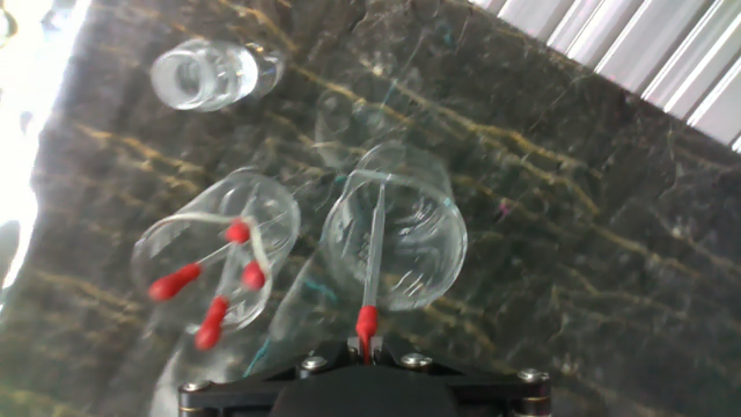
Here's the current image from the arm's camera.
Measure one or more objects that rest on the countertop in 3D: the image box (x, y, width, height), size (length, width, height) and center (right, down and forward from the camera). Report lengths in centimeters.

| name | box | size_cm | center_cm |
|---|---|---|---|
| small glass bottle | [151, 39, 134, 72] | [6.0, 3.8, 7.5] | [-9.8, -9.0, 34.7] |

